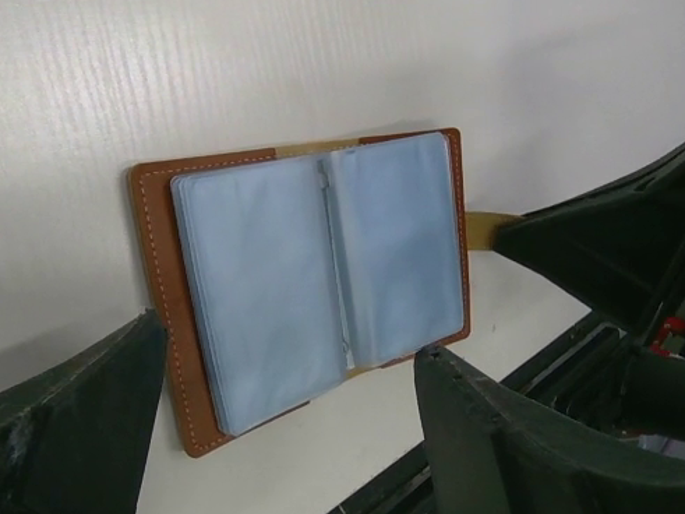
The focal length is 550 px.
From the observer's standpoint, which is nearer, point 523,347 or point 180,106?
point 180,106

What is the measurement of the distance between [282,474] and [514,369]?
0.182 metres

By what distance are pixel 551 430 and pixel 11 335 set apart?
0.146 m

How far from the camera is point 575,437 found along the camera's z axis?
0.084 m

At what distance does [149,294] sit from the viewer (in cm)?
18.0

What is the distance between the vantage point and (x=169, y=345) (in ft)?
0.592

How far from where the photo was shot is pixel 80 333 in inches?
6.52

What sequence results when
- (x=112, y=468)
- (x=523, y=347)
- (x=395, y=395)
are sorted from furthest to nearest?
1. (x=523, y=347)
2. (x=395, y=395)
3. (x=112, y=468)

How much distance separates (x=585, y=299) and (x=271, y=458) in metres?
0.162

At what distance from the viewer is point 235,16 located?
19.8 centimetres

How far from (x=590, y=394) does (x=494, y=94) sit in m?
0.237

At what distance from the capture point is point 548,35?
34.6 centimetres

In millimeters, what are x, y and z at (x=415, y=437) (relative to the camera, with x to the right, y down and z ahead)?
(38, 95, 283)

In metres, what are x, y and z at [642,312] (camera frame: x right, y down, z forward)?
(0.131, 0.024, 0.244)

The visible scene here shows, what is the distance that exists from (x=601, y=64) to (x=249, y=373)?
341mm

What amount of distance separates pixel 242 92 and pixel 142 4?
0.142 feet

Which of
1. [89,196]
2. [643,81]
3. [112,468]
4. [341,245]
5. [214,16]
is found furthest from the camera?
[643,81]

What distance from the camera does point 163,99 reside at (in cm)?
18.2

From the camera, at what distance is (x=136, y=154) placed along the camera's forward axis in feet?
0.577

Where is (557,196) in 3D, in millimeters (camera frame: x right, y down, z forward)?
(139, -39, 366)

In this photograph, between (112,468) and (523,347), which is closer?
(112,468)

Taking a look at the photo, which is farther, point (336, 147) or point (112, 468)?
point (336, 147)

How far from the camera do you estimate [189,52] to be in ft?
0.613
